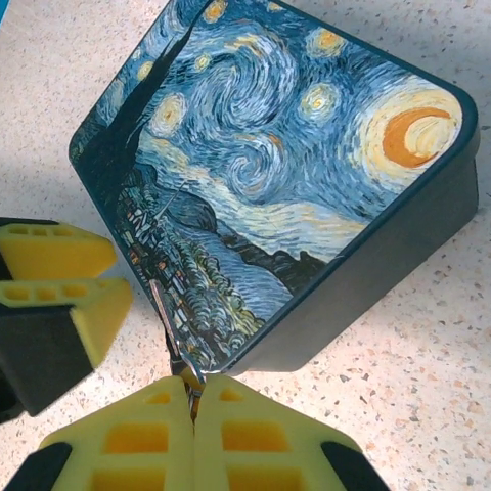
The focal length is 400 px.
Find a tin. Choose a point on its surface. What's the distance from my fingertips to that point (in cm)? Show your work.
Where the fingertips would meet: pixel (194, 398), depth ≈ 9.3 cm
Tin: pixel (269, 174), depth ≈ 15.1 cm
Forward = object depth - fingertip depth = 15.1 - 9.3 = 5.8 cm
Right of the fingertips ≈ 2.9 cm
Down from the fingertips ≈ -6.3 cm
Straight-line distance = √(forward² + right² + down²) = √(5.8² + 2.9² + (-6.3)²) = 9.0 cm
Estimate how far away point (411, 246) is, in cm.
15.3
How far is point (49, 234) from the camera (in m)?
0.219
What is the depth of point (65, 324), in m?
0.159
